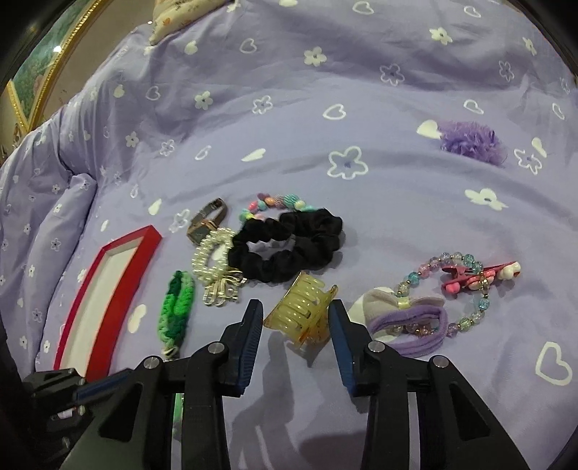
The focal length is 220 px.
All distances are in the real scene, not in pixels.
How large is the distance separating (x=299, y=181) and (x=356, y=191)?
0.208 feet

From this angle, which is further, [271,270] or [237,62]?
[237,62]

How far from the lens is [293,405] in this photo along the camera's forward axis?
107 mm

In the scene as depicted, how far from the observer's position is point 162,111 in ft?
1.232

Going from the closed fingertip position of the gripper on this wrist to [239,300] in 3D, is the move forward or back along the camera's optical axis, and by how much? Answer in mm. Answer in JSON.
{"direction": "forward", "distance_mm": 41}

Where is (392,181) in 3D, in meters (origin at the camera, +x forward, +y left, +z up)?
(0.184, -0.090, 0.061)

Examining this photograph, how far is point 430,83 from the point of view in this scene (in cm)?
24.0

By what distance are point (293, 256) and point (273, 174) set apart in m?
0.135

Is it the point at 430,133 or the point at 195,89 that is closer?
the point at 430,133

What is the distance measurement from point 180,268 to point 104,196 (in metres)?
0.584

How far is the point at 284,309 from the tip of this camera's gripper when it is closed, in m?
0.011

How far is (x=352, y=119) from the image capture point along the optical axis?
10.66 inches

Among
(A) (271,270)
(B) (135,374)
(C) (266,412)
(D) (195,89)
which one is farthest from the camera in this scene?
(D) (195,89)

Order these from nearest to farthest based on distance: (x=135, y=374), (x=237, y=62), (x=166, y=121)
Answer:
(x=135, y=374) < (x=237, y=62) < (x=166, y=121)

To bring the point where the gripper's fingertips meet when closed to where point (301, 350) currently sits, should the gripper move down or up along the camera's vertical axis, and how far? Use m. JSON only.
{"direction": "down", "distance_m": 0.028}

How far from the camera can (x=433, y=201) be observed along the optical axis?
15.7 cm

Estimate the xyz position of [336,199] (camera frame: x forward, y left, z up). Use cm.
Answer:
(19.6, -3.8, 4.4)

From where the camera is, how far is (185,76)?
0.339 m

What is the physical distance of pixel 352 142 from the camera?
0.769 feet

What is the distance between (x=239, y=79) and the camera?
346 millimetres

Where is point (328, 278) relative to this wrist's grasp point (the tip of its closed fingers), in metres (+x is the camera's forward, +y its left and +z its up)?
(0.026, -0.023, 0.015)

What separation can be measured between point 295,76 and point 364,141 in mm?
229

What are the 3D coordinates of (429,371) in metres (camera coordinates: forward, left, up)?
(0.063, -0.051, -0.046)

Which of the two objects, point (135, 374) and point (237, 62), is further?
point (237, 62)

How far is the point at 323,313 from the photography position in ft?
0.401

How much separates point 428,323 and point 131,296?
310 mm

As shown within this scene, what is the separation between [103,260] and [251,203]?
377 millimetres
